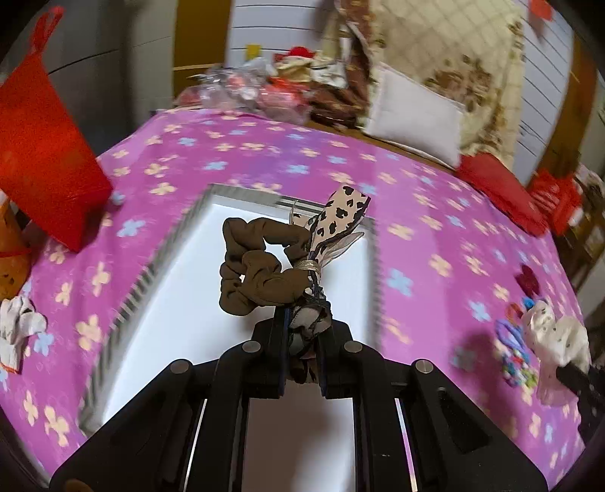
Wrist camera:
i need the depth for the spot at pixel (x=280, y=112)
(in inches) Roughly is fine. Number only. 26
Give me the depth of the spot at pixel (x=497, y=205). (in inches) Roughly is fine. Number only. 20
Guess how far the spot at pixel (x=287, y=165) is from the lens. (in inches) Roughly is fine. Number only. 17
What is the distance between the camera and the spot at pixel (x=380, y=134)? (in inches) Roughly is fine. Number only. 29
The spot at pixel (x=425, y=70) — depth? (in inches) Roughly is fine. Number only. 26
How far would I have to move to get from the spot at pixel (x=280, y=112) to the spot at pixel (x=425, y=70) in a straight line? (in inches) Roughly is fine. Number only. 26
What's the camera's distance to the spot at pixel (x=227, y=96)? (in inches) Roughly is fine. Number only. 24
What distance is the spot at pixel (x=357, y=153) from the camera at? (in inches) Roughly is fine. Number only. 20
